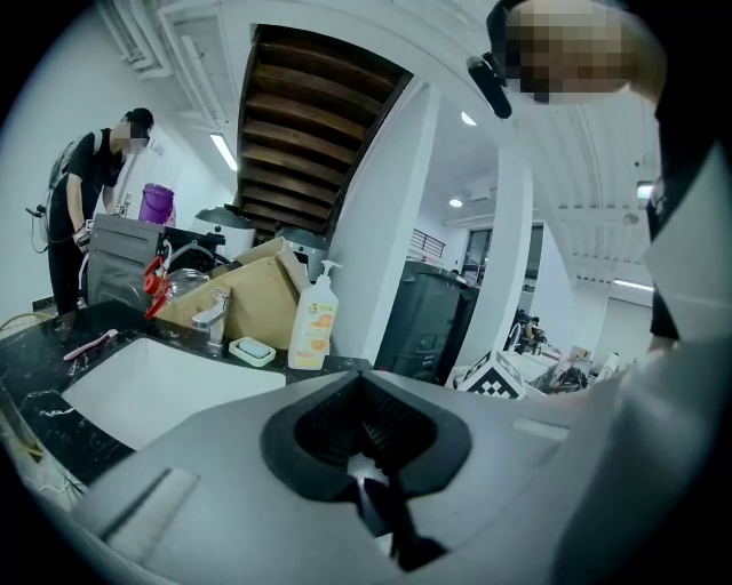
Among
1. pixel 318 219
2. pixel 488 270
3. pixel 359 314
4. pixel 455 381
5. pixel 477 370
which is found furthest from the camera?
pixel 318 219

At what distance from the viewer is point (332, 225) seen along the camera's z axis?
2.51 meters

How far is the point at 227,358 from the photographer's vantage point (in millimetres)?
377

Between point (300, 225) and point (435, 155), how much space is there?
3.66 metres

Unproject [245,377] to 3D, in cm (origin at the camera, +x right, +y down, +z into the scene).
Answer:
(-28.8, 21.2, 34.5)

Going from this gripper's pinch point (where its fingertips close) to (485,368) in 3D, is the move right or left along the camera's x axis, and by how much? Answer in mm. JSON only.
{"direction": "right", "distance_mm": 142}

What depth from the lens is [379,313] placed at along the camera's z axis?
88.6cm

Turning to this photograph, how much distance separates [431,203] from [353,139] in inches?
190.96

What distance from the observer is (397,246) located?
2.810 ft

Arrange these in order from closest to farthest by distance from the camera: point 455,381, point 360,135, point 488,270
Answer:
point 455,381 → point 488,270 → point 360,135

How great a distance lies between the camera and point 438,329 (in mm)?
1132

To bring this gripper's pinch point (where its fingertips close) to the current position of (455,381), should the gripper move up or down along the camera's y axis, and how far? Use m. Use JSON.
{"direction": "down", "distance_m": 0.090}

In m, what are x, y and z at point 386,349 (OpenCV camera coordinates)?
(0.145, 0.388, 1.101)

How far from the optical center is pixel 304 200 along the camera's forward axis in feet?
6.76

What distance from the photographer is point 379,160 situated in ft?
4.62

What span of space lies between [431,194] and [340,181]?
4.53 metres

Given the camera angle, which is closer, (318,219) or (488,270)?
(488,270)

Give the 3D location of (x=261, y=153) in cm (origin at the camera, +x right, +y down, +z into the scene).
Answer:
(-108.9, -145.9, 138.1)

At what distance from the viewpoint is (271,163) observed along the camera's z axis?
4.866 ft

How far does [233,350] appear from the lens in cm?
40.0

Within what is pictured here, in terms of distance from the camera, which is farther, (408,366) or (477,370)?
(408,366)

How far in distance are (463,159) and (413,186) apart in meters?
3.92

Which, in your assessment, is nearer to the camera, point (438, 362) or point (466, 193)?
point (438, 362)

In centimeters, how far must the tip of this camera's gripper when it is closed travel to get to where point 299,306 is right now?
37.1

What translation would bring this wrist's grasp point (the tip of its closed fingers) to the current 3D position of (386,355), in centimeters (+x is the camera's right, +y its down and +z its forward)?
(13.7, 37.7, 97.6)

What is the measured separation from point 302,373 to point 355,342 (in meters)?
0.60

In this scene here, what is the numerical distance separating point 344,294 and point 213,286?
103.3cm
